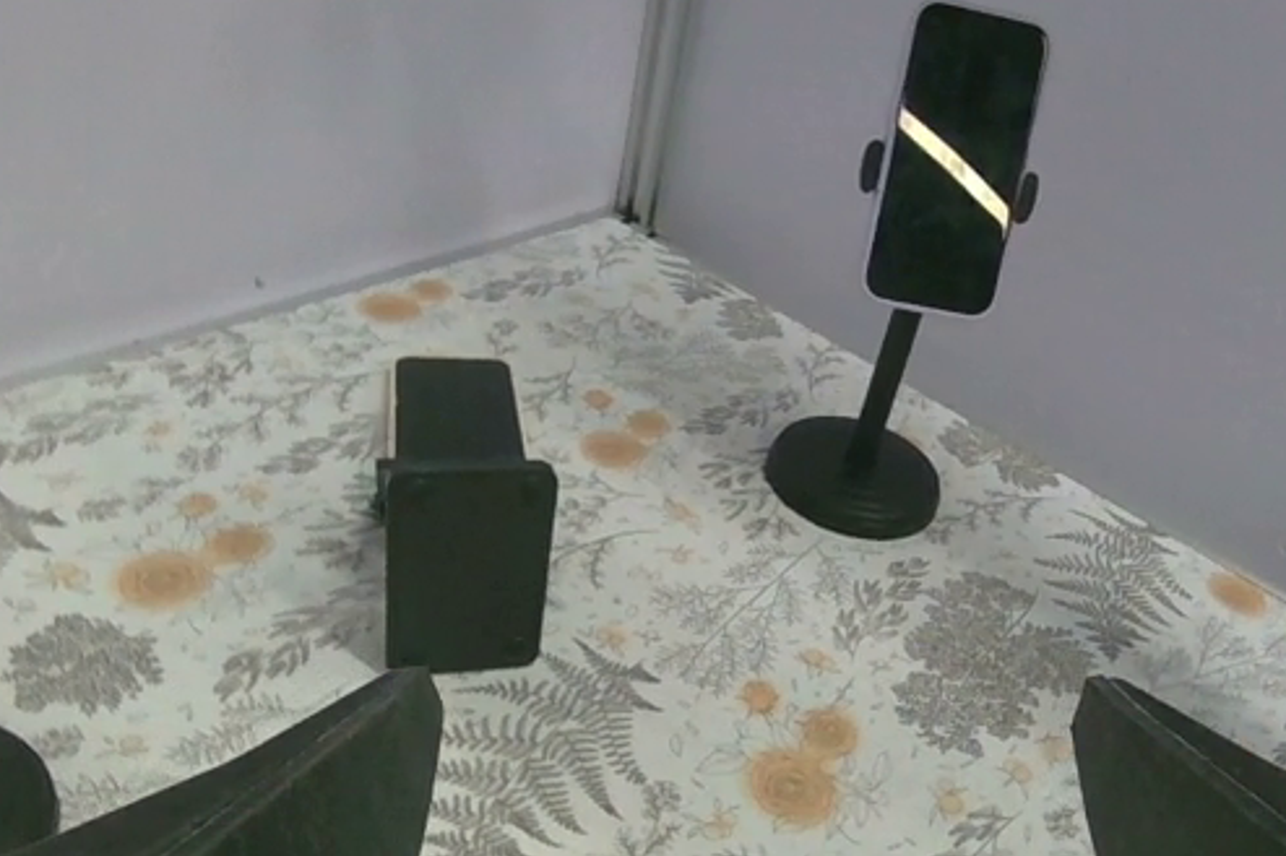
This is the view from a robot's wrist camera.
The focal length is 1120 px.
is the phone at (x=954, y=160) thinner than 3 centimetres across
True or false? False.
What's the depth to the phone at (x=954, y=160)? Roughly 56.1 centimetres from the viewpoint.
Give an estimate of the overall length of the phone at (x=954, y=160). 14.6 centimetres or so.
